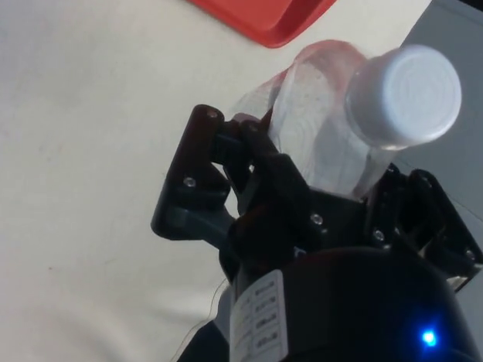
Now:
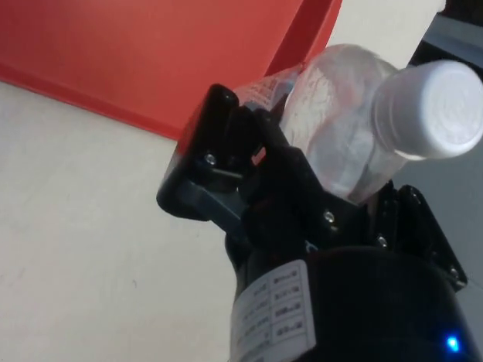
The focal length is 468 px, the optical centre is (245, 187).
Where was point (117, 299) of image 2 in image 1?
[146, 188]
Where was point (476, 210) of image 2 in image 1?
[480, 141]
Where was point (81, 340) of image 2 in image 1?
[110, 225]
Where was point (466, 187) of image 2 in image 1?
[473, 118]
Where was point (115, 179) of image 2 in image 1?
[158, 58]
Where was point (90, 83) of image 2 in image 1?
out of view
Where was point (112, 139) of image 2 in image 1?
[160, 12]
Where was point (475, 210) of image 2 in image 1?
[480, 140]
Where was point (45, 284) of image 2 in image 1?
[82, 162]
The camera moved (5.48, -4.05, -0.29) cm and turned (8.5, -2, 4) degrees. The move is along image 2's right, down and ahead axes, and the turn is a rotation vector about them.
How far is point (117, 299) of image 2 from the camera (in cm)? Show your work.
Match in image 1: (146, 188)
Lens distortion: small
Without the rotation = (146, 188) rotated by (-8.5, 2, -4) degrees = (165, 264)
Disparity in x = 165 - 117 = 48 px
Pixels from centre = 165 - 245 = -80 px
Depth = (focal length * move right - pixels from centre * move ahead) / disparity = (468 * 5.48 - (-80) * (-0.29)) / 48 = (2564.64 - 23.2) / 48 = 2541.44 / 48 = 52.9 cm
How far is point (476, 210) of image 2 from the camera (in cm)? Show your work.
Match in image 1: (480, 141)
Lens distortion: small
Without the rotation = (480, 141) rotated by (-8.5, 2, -4) degrees = (498, 193)
Disparity in x = 498 - 476 = 22 px
Pixels from centre = 498 - 245 = 253 px
Depth = (focal length * move right - pixels from centre * move ahead) / disparity = (468 * 5.48 - 253 * (-0.29)) / 22 = (2564.64 - (-73.37)) / 22 = 2638.01 / 22 = 119.9 cm
